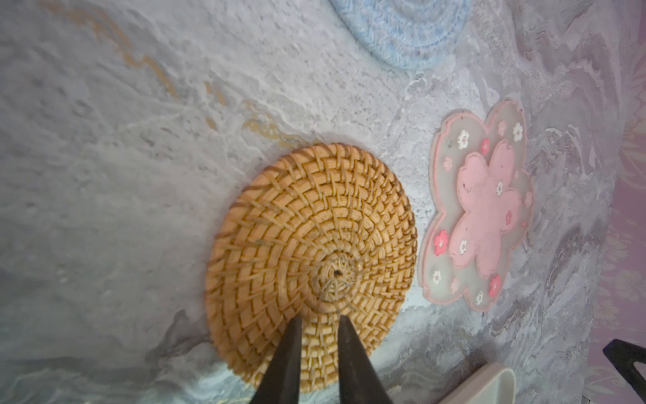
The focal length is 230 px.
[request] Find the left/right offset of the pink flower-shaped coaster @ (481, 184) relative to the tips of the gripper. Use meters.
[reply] Looks like 0.118 m to the right.
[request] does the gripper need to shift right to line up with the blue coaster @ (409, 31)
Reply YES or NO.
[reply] YES
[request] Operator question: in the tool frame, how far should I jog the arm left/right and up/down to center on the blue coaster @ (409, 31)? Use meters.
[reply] It's 0.045 m to the right and 0.106 m up in the gripper's frame.
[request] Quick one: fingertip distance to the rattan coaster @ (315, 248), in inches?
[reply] Around 1.2 in, I'd say.
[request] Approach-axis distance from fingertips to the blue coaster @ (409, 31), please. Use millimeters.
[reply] Roughly 70 mm.
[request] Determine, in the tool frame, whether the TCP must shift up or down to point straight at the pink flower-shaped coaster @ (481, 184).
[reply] It's up.
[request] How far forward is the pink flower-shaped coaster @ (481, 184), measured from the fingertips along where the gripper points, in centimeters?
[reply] Looks like 8.8 cm.
